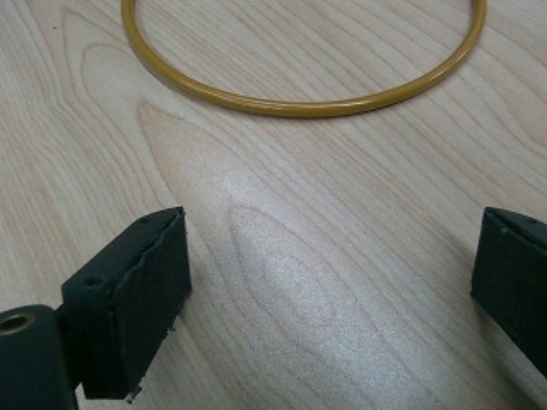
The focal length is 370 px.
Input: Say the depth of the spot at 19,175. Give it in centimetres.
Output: Approximately 12.6cm.
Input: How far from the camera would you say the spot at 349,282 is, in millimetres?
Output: Approximately 101mm.
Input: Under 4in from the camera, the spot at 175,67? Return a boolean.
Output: False
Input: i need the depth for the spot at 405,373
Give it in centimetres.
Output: Approximately 8.9cm.
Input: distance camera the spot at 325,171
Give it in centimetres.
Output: Approximately 11.9cm.
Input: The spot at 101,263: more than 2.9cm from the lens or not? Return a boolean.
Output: True
